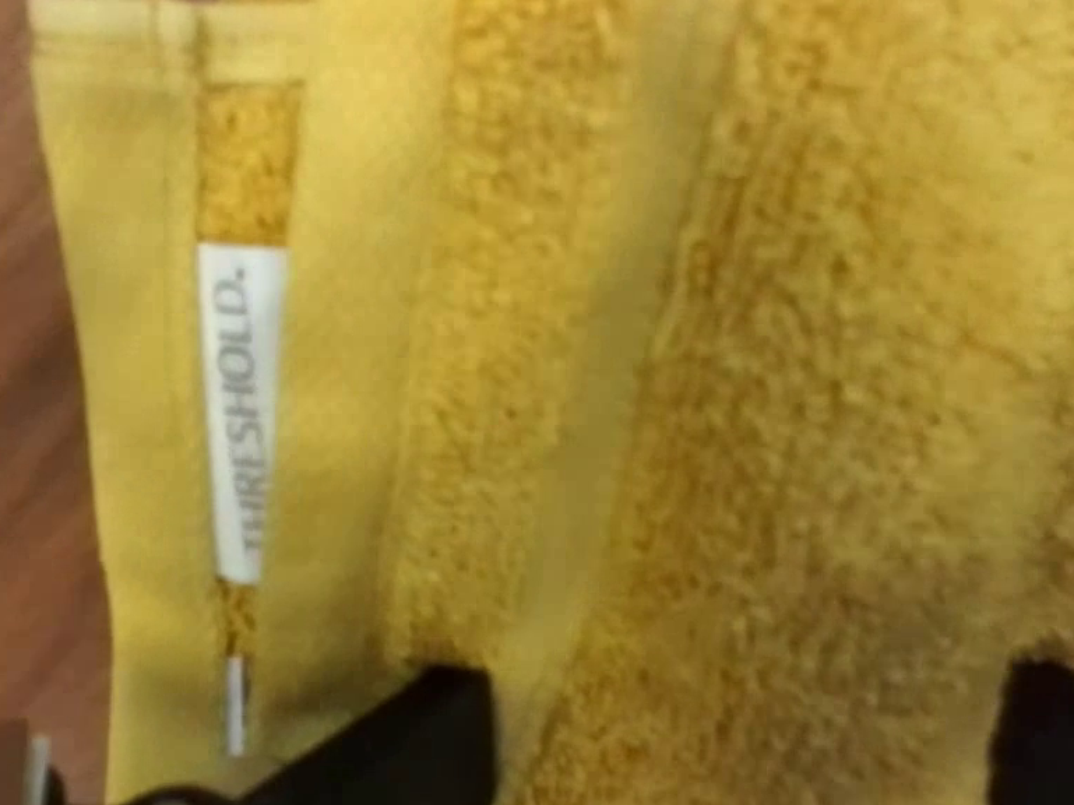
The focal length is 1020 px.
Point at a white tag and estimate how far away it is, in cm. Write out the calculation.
Pixel: (238, 270)
Edge pixels: (241, 246), (241, 583)
Span in pixels = 583 − 246 = 337 px
True span ≈ 4.4 cm
Distance = focal length × true span / span in pixels = 1020 × 4.4 / 337 = 13.3 cm
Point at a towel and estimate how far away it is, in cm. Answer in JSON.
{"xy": [847, 361], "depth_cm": 12.4}
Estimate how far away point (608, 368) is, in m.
0.13
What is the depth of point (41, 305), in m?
0.14
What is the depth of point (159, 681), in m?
0.14
